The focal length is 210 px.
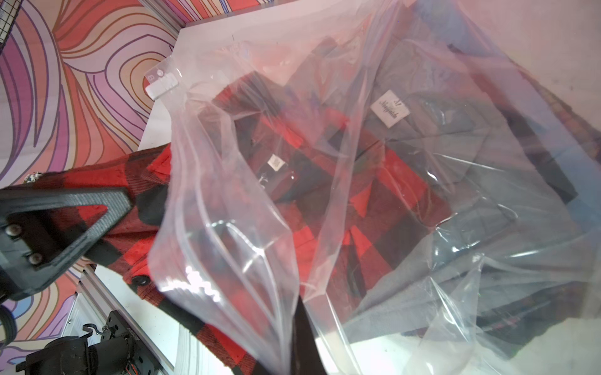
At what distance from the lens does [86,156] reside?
1.862ft

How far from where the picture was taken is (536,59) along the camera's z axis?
0.23 m

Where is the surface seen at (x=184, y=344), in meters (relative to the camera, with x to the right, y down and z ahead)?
(-0.194, 0.266, 0.381)

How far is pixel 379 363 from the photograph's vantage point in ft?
0.79

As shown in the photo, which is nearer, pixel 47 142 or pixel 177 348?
pixel 177 348

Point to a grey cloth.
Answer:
[455, 145]

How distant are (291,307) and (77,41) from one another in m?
0.78

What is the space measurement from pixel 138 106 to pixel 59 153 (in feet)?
0.73

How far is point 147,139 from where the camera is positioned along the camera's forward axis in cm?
58.7

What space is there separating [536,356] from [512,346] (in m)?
0.02

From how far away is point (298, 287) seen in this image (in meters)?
0.10

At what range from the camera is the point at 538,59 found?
0.743ft

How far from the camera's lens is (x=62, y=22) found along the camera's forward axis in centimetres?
48.7

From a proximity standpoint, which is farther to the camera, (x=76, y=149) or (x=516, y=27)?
(x=76, y=149)

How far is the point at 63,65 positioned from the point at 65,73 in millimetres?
18

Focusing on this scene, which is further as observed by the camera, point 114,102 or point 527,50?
point 114,102

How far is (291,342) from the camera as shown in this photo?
68mm

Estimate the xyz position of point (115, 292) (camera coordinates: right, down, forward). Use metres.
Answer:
(-0.421, 0.235, 0.502)
